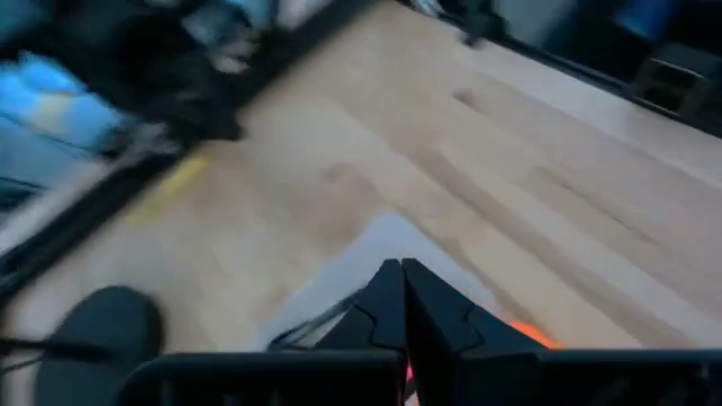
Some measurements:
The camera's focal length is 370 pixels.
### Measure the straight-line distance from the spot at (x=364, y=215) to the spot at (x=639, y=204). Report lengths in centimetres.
Just about 23.4 centimetres.

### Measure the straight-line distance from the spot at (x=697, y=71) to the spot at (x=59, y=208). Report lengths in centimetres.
Just about 72.9 centimetres.

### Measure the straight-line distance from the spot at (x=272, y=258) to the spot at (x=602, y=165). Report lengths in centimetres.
Just about 32.3 centimetres.

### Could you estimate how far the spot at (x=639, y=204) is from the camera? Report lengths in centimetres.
29.2 centimetres from the camera.

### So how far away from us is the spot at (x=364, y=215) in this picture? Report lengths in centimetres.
Estimated at 36.8 centimetres.

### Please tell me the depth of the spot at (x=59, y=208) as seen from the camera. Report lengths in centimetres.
50.6 centimetres.

